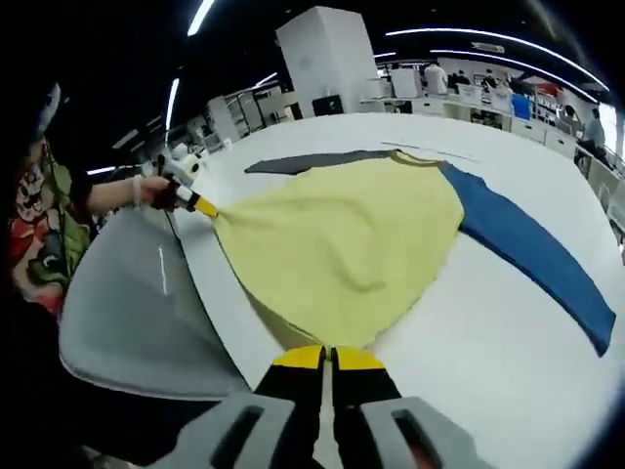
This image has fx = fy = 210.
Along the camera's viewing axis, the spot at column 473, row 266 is 18 centimetres out.
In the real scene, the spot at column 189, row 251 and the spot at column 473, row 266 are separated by 44 centimetres, point to point.
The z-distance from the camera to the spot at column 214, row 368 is 15 centimetres.
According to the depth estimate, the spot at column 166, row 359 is 12 centimetres from the camera.
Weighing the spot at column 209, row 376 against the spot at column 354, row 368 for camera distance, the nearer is the spot at column 354, row 368.
